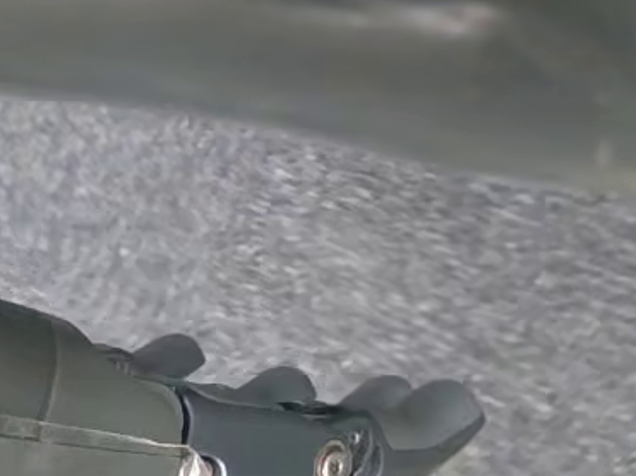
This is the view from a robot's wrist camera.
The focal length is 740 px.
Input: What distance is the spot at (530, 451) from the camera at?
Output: 584 mm
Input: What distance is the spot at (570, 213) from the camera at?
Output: 569 mm
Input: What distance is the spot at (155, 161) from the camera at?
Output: 756 mm
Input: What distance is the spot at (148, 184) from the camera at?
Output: 759 mm
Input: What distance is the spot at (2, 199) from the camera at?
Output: 863 mm
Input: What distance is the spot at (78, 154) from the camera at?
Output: 808 mm
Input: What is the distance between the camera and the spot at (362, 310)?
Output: 647 mm
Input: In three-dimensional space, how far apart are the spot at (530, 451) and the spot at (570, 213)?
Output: 185 mm
